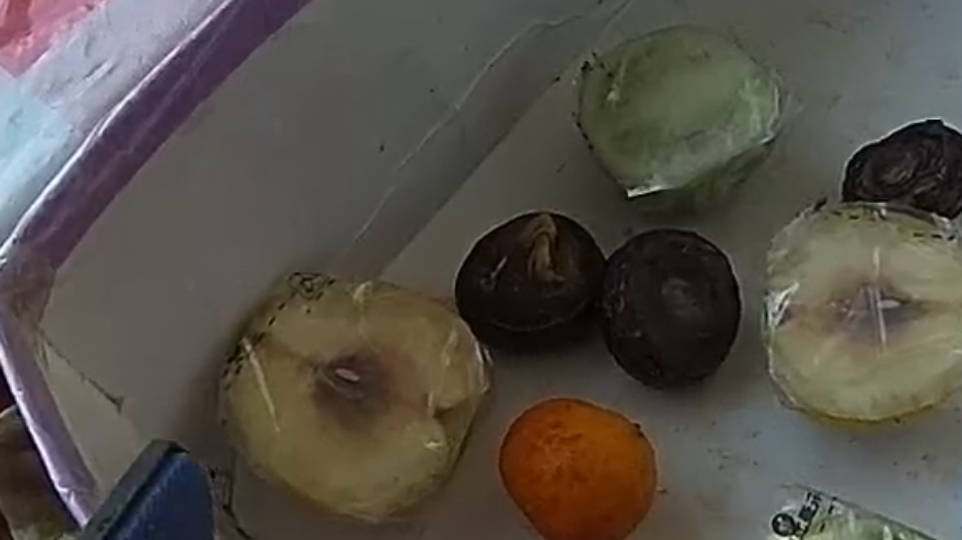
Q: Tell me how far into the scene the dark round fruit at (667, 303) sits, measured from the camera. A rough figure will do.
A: The dark round fruit at (667, 303) sits 10 inches from the camera.
